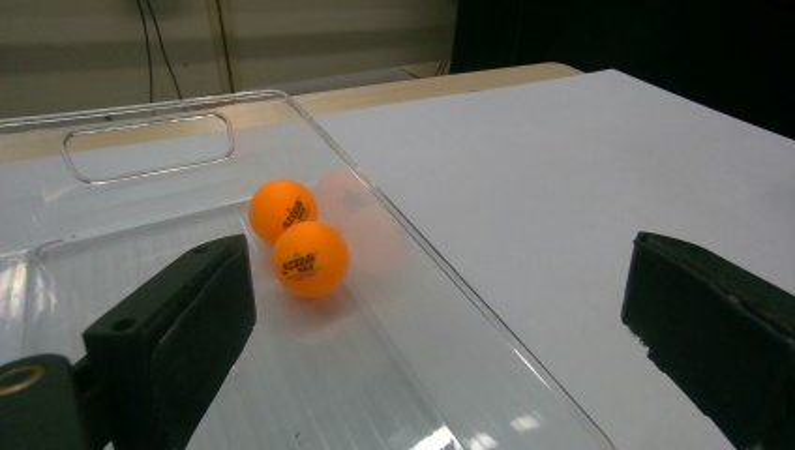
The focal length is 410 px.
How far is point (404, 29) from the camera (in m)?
1.65
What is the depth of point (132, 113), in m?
0.22
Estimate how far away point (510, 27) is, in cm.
131.6
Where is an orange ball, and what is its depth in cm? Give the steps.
Location: (310, 259)
Edge pixels: (272, 259), (347, 259)
Size in the image = 347 - 272 = 75 px
Physical size ≈ 3.8 cm
Distance = focal length · physical size / size in the image = 410 · 3.8 / 75 = 20.8 cm
